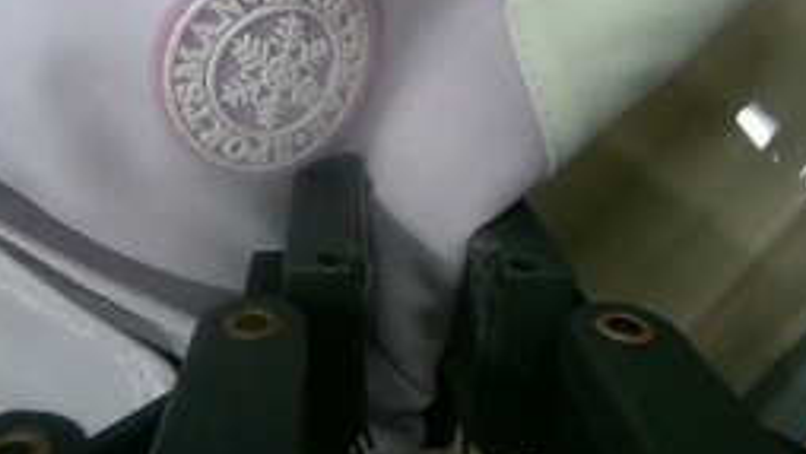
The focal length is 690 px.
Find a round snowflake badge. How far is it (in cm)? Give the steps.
Position in the image: (271, 65)
Edges: (163, 65), (366, 65)
Apparent size = 366 - 163 = 203 px
True size: about 2.5 cm
Depth = focal length * true size / apparent size = 690 * 2.5 / 203 = 8.5 cm
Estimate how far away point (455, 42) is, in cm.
8.3
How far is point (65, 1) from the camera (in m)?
0.082
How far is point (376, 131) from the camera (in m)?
0.092
